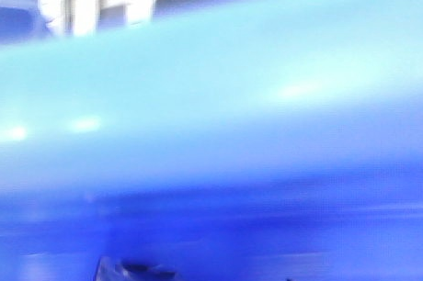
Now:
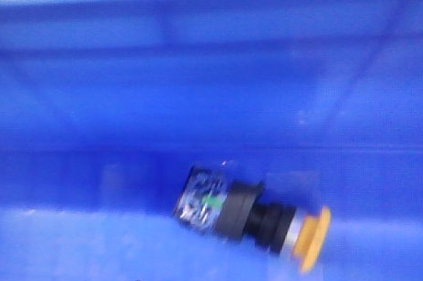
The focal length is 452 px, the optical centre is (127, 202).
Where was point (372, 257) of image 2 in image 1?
out of view
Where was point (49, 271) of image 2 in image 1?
out of view
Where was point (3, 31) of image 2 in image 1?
out of view
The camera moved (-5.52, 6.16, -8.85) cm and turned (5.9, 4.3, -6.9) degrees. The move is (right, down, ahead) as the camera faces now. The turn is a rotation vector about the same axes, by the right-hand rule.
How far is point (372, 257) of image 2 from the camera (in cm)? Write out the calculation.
Same point in image 1: out of view, so can't triangulate
Depth by eye ≈ 26.0 cm
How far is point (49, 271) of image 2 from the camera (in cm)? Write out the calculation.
Same point in image 1: out of view, so can't triangulate
Depth by eye ≈ 29.5 cm
